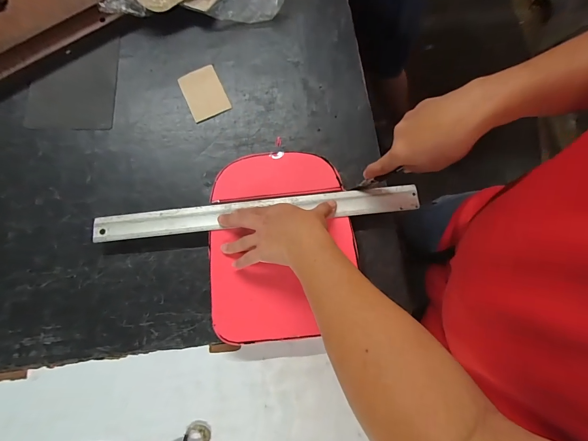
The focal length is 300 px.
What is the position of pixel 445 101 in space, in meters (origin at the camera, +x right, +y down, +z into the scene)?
(0.160, -0.125, 0.319)

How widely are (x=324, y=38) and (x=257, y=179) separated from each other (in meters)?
0.303

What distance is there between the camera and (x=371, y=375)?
7.99 inches

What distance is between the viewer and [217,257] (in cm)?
45.8

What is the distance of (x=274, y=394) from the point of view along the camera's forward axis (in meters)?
0.442

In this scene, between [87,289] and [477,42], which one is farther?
[477,42]

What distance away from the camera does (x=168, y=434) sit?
429mm

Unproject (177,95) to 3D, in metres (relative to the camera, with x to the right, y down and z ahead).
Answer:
(-0.205, -0.221, 0.534)

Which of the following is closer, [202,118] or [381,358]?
[381,358]

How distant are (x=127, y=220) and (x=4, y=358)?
27.1cm

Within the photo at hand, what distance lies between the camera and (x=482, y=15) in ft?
4.724

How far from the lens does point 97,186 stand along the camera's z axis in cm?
50.6

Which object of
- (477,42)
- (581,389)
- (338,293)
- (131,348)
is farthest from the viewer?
(477,42)

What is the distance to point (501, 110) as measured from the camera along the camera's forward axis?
289 mm

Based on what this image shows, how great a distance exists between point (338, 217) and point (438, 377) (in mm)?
294

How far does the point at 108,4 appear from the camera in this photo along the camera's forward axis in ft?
1.745

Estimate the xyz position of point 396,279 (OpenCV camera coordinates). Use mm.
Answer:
(155, 89, 457)

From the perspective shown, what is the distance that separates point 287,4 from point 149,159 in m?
0.379

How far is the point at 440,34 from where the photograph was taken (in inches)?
54.70

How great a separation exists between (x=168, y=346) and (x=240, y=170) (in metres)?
0.288

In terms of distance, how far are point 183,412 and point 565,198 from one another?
1.668 ft

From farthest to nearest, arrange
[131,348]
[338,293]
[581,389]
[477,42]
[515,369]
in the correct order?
[477,42] → [131,348] → [338,293] → [515,369] → [581,389]

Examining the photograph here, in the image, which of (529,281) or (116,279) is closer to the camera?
(529,281)
